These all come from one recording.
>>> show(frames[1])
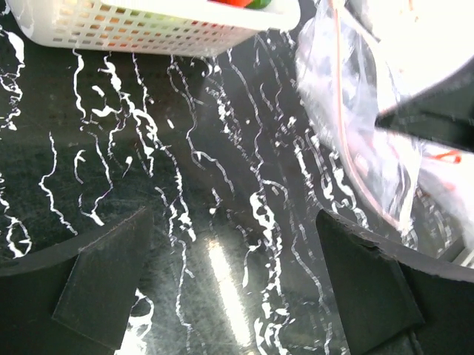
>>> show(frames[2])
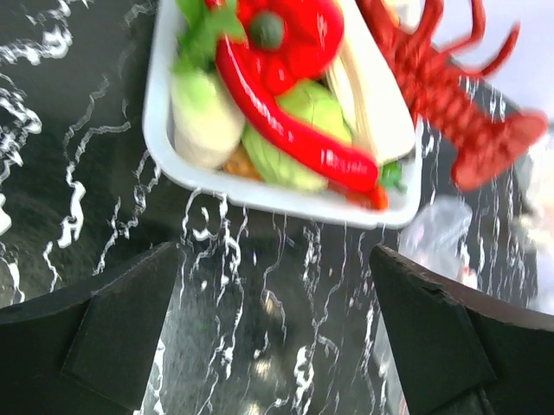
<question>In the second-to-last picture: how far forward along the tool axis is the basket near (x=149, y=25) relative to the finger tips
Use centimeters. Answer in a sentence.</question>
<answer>Along where the gripper points, the separation between its tips and the basket near (x=149, y=25) is 15.8 centimetres.</answer>
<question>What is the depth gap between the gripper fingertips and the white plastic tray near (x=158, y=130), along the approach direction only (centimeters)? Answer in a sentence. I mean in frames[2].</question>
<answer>The axial distance from the jaws to the white plastic tray near (x=158, y=130) is 9.2 centimetres.</answer>
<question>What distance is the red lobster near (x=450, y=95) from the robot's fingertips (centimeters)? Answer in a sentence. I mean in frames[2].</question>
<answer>The Euclidean distance from the gripper fingertips to the red lobster near (x=450, y=95) is 24.5 centimetres.</answer>
